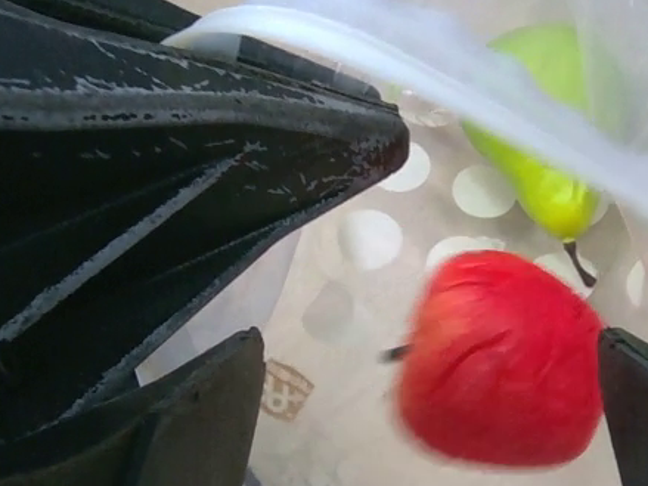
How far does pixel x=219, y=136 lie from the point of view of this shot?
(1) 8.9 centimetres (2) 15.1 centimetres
(1) 8.9 centimetres
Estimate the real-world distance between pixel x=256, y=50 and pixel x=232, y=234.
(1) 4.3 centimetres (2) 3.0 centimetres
(2) 3.0 centimetres
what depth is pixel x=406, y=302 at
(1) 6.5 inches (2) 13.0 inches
(2) 13.0 inches
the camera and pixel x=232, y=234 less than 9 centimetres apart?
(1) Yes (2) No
(2) No
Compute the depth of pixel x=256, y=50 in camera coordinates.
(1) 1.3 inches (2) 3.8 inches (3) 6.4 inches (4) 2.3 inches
(2) 3.8 inches
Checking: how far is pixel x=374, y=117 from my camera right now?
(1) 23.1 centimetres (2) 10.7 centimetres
(2) 10.7 centimetres
